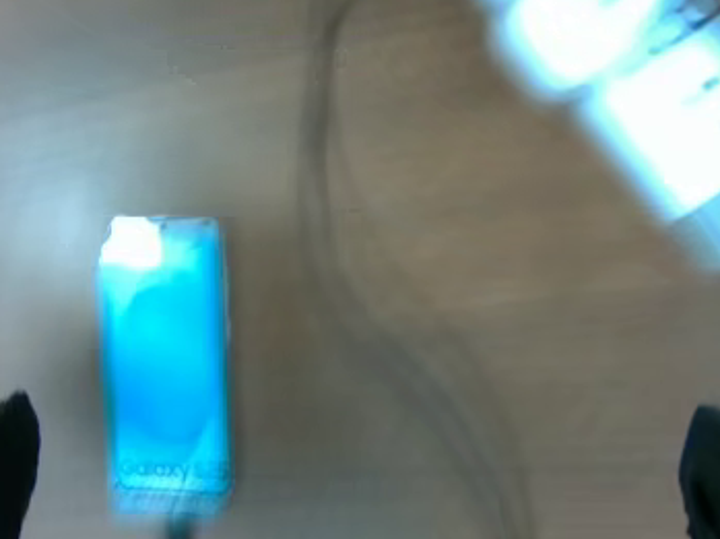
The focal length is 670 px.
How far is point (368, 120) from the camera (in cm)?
34.9
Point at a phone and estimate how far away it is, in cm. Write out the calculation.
Position in the image: (164, 252)
Edges: (158, 217), (174, 514)
Apparent span = sqrt((174 - 158)**2 + (514 - 217)**2) = 297 px
Actual span ~ 15.8 cm
Distance = focal length * actual span / apparent span = 670 * 15.8 / 297 = 35.6 cm
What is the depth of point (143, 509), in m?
0.357
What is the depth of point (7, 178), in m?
0.393
